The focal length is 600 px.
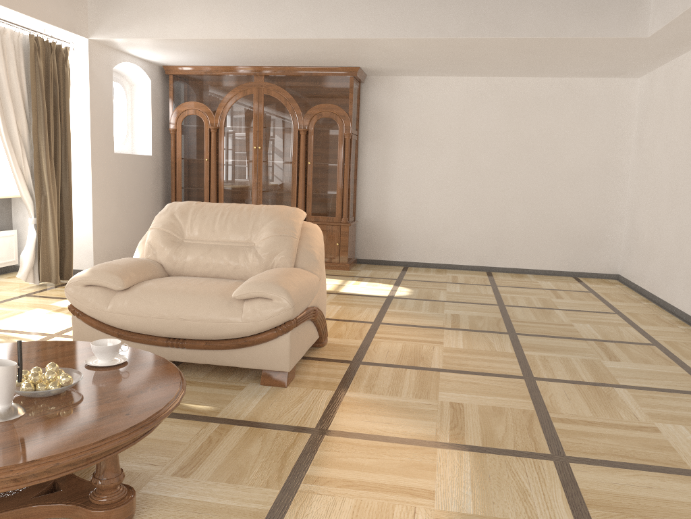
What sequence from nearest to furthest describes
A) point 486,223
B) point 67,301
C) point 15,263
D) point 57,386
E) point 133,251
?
point 57,386
point 67,301
point 15,263
point 133,251
point 486,223

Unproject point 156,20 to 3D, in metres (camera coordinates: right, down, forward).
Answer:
(-1.76, -2.22, 5.57)

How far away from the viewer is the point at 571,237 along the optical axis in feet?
23.3

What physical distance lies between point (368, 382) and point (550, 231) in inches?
182

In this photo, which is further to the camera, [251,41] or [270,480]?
[251,41]

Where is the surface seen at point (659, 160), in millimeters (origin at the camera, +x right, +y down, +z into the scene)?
(3099, -975, 5903)

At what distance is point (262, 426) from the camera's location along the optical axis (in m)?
2.63

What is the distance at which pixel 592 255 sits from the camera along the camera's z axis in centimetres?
708

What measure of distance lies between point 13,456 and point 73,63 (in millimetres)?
5227

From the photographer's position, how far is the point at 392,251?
24.6ft

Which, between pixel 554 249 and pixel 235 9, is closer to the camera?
pixel 235 9

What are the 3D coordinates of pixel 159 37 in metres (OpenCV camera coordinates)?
(-1.74, -2.07, 5.59)

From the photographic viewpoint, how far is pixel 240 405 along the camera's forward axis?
2860 mm

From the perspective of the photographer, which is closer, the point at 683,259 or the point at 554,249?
the point at 683,259

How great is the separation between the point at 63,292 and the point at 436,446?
396cm

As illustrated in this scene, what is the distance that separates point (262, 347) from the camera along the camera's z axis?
10.3 feet

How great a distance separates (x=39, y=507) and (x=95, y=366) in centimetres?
50

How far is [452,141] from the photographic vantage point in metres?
7.18

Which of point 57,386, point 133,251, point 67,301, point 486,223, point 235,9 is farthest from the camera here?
point 486,223

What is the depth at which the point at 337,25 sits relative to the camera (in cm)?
529

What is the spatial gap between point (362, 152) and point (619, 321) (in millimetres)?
3695

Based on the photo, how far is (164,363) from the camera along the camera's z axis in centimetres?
223

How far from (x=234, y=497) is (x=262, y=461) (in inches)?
10.4
